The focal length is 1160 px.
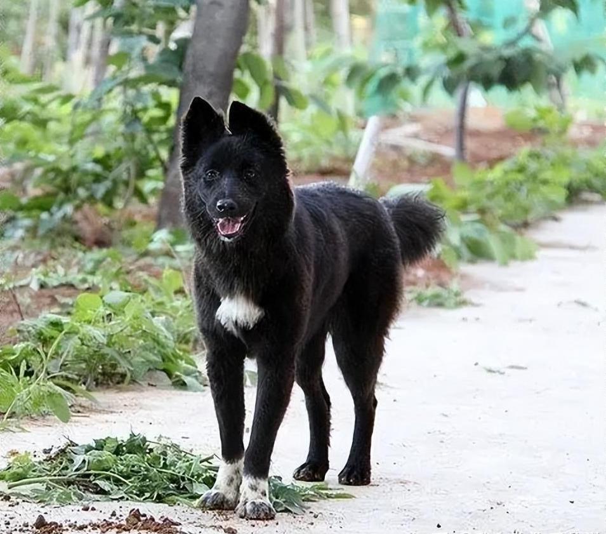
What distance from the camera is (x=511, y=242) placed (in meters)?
11.5

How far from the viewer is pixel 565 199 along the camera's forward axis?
16312 mm

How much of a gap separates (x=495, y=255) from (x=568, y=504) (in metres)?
6.97

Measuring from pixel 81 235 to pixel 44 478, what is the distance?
6437mm

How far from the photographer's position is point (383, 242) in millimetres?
4938

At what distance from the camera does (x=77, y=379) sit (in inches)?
239

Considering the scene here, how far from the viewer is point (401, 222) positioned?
532 cm

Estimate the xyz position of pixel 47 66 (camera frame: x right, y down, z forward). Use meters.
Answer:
(-4.50, -3.52, 20.47)

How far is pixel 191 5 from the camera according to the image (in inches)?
373

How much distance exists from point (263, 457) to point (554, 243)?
9.63 m

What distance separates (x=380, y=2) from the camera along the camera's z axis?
19.2m

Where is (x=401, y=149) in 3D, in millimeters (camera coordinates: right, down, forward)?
(1643, -1949, 19297)

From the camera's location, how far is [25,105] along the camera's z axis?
35.4 ft

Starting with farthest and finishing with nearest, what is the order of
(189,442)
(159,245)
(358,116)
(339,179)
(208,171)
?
(358,116), (339,179), (159,245), (189,442), (208,171)

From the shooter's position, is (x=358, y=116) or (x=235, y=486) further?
(x=358, y=116)

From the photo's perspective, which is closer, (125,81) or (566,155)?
(125,81)

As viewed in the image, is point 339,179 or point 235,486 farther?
point 339,179

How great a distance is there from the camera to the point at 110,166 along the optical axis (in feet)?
35.3

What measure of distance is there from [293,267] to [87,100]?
602 centimetres

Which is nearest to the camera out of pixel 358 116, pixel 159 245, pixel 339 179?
pixel 159 245

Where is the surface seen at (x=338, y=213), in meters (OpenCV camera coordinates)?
(0.15, -0.22, 4.79)

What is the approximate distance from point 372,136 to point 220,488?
750cm

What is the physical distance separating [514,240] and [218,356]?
7.64 meters
